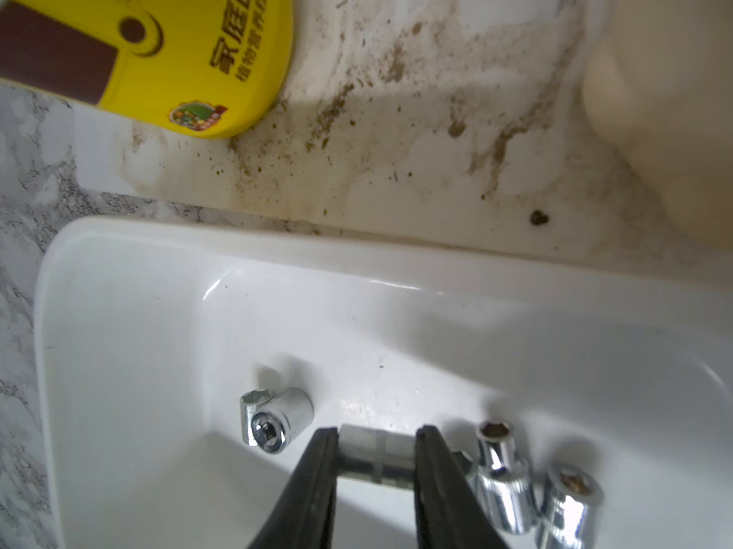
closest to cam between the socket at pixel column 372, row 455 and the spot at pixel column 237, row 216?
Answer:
the socket at pixel column 372, row 455
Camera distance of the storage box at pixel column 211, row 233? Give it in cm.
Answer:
roughly 7.0 centimetres
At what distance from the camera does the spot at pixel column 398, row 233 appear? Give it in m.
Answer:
roughly 0.106 metres
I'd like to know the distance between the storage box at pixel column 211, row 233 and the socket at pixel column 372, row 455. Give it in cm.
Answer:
roughly 6.7 centimetres
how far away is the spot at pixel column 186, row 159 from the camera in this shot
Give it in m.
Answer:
roughly 0.142 metres
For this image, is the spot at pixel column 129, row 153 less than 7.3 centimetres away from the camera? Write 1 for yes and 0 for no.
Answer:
0
